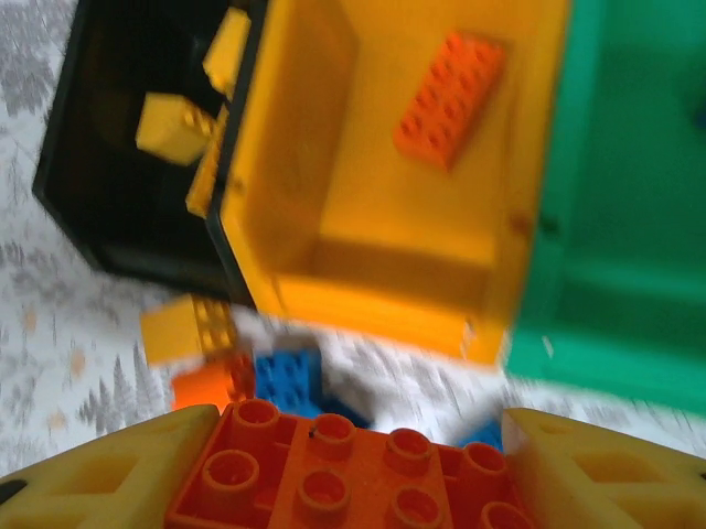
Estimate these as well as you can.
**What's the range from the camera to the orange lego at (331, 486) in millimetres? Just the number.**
67

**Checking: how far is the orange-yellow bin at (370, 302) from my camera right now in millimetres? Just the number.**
194

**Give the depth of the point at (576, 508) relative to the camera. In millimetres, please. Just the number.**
59

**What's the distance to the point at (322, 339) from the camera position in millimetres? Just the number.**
247

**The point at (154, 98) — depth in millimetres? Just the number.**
259

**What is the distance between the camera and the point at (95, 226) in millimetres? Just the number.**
249

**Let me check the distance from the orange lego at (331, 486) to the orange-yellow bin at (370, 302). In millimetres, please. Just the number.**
128

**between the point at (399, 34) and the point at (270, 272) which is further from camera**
point at (399, 34)

